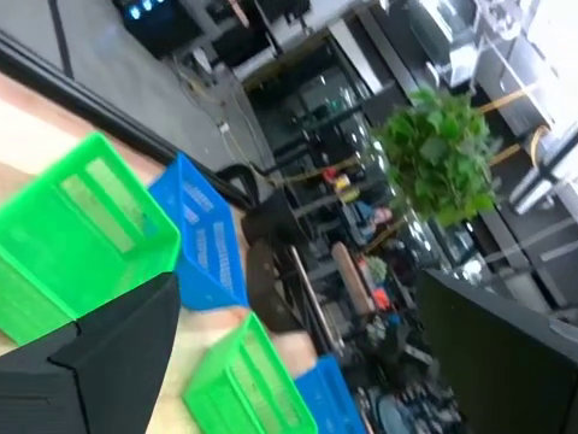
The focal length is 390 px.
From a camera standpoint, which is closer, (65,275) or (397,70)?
(65,275)

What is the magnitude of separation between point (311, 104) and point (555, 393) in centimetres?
491.5

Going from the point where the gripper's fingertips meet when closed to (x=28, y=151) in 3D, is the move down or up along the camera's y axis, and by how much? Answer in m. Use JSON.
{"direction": "up", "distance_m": 0.072}

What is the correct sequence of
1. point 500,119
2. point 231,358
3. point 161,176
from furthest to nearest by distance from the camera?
point 500,119 > point 161,176 > point 231,358

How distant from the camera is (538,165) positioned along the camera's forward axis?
3.37 metres

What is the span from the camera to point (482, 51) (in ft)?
14.45

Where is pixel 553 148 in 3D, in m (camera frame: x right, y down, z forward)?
(1.973, -0.510, 3.043)

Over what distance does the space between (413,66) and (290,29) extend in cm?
153.4

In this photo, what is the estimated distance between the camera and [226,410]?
316mm

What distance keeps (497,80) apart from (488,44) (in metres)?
0.41

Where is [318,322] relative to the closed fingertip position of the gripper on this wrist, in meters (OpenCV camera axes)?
(0.059, 0.207, 0.736)

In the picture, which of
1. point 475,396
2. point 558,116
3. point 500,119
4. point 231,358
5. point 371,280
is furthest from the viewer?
point 500,119

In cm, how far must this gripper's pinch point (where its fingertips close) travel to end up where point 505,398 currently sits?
5.3

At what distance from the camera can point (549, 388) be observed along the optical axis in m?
0.07

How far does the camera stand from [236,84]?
479.6cm

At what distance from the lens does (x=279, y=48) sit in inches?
178.40

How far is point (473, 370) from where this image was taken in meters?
0.09

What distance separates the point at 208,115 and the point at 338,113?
5.122 ft

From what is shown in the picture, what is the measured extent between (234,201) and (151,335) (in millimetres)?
636

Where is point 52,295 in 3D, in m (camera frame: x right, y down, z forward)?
(-0.120, 0.040, 0.188)

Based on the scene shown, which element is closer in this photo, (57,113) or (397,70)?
(57,113)

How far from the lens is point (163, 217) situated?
327 mm

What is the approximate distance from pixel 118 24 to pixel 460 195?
3286 millimetres

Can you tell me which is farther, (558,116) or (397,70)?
(397,70)

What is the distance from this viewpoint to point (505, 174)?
4.60m

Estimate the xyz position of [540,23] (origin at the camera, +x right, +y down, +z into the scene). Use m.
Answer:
(2.177, -1.684, 3.538)

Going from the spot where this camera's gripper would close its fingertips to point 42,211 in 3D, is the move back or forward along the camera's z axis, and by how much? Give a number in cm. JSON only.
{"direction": "forward", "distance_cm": 16.0}
